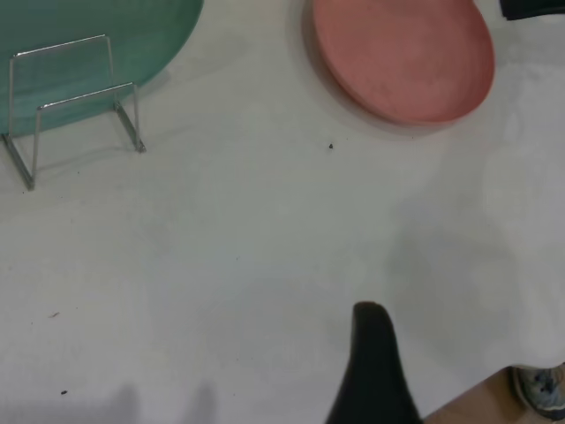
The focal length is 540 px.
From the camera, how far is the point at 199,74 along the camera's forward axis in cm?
47.2

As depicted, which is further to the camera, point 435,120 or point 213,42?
point 435,120

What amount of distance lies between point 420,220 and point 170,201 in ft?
0.75

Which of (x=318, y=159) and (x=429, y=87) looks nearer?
(x=318, y=159)

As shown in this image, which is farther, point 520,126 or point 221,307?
point 520,126

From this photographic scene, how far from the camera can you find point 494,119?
0.58 m

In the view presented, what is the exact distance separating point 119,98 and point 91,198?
0.09 meters

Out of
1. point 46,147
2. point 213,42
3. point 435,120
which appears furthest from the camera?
point 435,120

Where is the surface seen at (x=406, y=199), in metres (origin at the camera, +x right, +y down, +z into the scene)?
(0.110, -0.018, 0.506)

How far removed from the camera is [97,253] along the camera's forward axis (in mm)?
396

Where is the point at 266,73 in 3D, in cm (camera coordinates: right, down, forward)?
(-2.1, -13.3, 49.6)

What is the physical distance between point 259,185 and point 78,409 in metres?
0.21

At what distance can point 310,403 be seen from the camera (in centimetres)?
41.6

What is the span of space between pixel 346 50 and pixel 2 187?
0.33 m

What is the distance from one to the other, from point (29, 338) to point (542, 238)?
470 mm

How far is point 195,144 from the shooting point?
1.475 feet

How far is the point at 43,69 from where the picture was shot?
388 millimetres

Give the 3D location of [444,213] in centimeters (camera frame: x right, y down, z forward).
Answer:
(14.8, -0.5, 51.7)

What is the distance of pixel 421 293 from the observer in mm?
480

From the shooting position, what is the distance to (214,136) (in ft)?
1.50

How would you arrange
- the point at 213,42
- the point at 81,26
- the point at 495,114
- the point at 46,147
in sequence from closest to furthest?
the point at 81,26
the point at 46,147
the point at 213,42
the point at 495,114

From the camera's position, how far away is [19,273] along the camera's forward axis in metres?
0.38

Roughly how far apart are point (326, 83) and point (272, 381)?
0.909ft
